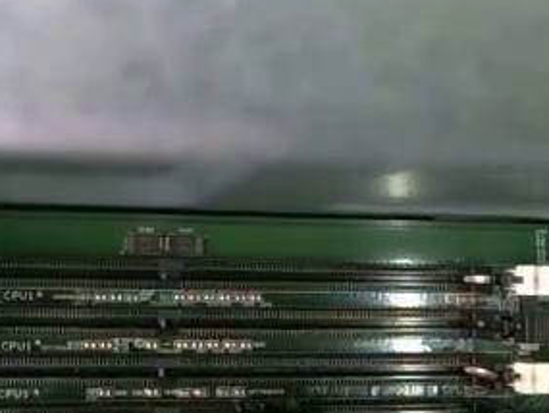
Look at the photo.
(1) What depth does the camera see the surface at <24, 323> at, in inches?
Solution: 6.4 in
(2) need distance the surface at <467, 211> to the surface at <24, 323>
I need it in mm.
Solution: 102 mm
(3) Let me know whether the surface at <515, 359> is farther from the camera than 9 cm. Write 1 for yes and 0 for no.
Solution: 1
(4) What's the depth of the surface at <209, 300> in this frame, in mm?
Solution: 170 mm
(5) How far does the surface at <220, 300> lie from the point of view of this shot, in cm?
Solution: 17.0 cm
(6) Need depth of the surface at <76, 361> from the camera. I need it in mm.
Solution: 163 mm
